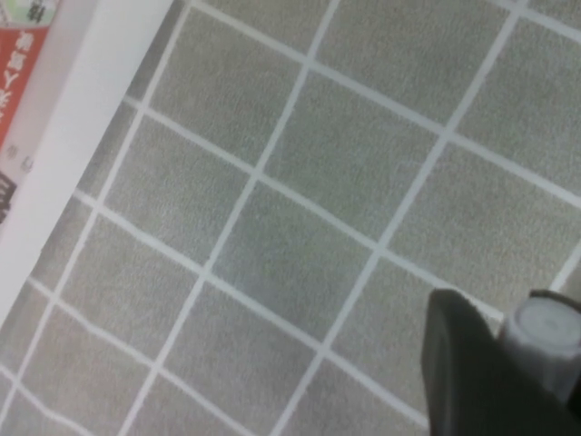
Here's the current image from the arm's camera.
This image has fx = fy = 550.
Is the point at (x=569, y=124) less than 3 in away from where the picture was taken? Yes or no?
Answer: No
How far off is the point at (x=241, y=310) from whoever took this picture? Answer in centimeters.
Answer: I'd say 18.8 cm.
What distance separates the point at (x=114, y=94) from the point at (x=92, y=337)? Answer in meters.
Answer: Approximately 0.090 m.
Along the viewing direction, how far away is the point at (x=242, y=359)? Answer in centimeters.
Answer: About 18.9 cm.
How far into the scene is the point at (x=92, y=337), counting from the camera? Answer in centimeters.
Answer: It's roughly 20.6 cm from the lens.
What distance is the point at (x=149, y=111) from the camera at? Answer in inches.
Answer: Depth: 7.6 in.
